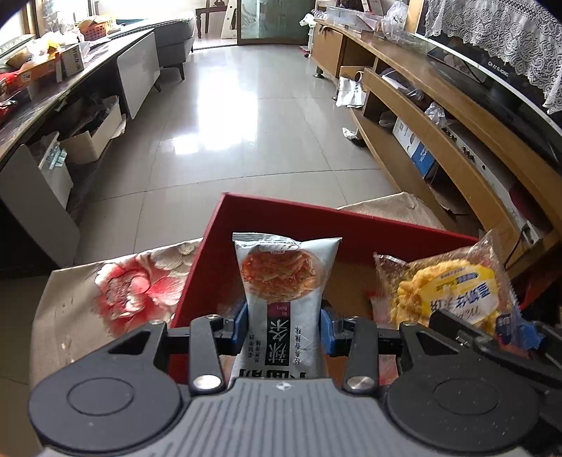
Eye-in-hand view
- What's the range from the camera to the point at (278, 256)?
- ~13.5 cm.
- Does the point at (257, 271) lie beyond 10 cm of the camera? Answer yes or no.
- Yes.
- Nearer to camera: the point at (299, 120), or the point at (382, 161)?
- The point at (382, 161).
- Compute the depth of the point at (315, 407) in camera coordinates.
- ~5.3 cm.
- Work out how far the point at (297, 36) is from the camera's viewpoint.
- ~186.1 cm.
